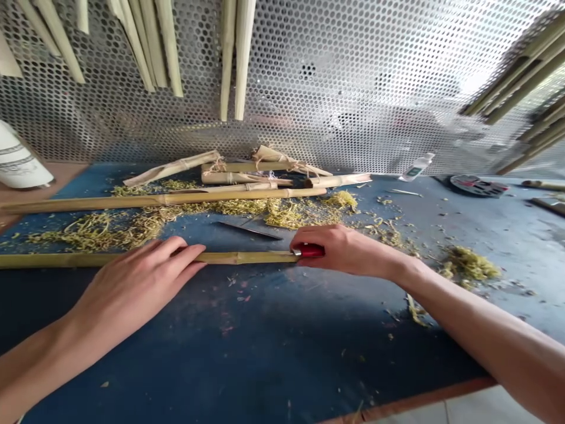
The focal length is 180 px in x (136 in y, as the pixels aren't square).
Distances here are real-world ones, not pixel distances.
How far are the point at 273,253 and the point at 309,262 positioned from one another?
5.7 centimetres

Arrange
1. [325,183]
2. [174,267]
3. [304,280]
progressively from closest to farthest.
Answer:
1. [174,267]
2. [304,280]
3. [325,183]

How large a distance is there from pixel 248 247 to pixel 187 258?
0.367 feet

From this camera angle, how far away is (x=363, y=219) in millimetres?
436

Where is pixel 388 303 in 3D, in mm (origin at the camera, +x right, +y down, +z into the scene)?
(153, 176, 280)

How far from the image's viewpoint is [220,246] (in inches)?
12.25

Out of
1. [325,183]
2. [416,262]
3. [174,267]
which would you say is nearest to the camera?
[174,267]

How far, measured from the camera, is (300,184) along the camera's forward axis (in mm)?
521

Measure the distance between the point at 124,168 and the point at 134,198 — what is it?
21.6 cm

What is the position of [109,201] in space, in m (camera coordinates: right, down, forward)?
(-0.311, -0.026, 0.308)

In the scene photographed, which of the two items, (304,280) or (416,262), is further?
(304,280)

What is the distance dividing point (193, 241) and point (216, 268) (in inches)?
3.17

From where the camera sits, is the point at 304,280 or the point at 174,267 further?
the point at 304,280

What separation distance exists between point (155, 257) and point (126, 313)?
69mm

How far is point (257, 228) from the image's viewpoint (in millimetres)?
354

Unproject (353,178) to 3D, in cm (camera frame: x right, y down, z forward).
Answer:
(19.8, -12.7, 54.0)

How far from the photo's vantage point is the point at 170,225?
0.322 meters

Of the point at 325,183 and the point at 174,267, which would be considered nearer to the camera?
the point at 174,267

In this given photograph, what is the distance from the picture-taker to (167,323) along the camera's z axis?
0.205m

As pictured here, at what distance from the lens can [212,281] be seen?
25.5cm

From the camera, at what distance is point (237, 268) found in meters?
0.278

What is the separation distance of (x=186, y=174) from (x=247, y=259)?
364 mm

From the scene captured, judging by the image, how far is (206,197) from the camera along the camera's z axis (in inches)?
14.73
